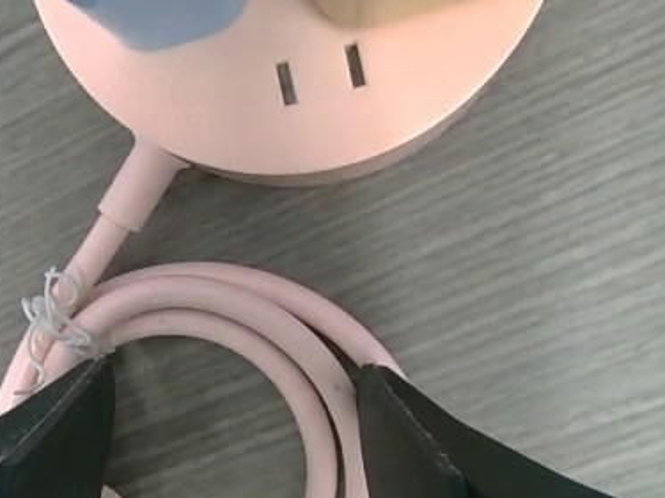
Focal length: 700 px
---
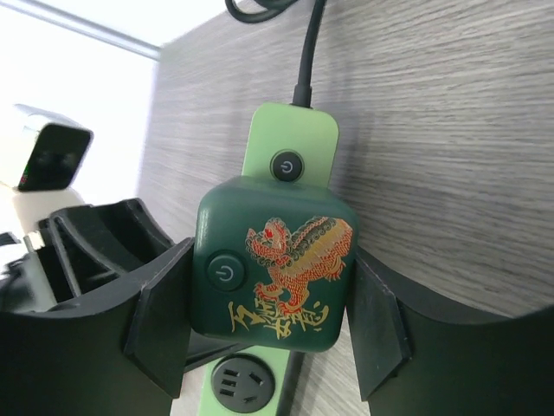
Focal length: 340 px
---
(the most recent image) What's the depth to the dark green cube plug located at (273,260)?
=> 11.1 centimeters
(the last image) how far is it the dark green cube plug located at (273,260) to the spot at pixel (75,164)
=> 16.9 centimeters
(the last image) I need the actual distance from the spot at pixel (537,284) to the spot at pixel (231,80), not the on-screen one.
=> 29.5 centimeters
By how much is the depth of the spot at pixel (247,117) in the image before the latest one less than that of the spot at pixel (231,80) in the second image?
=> 20.1 centimeters
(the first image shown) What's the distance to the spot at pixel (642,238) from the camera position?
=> 15.6 centimeters
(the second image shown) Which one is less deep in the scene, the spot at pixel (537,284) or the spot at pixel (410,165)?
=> The spot at pixel (537,284)
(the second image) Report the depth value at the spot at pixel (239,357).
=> 18.8 centimeters
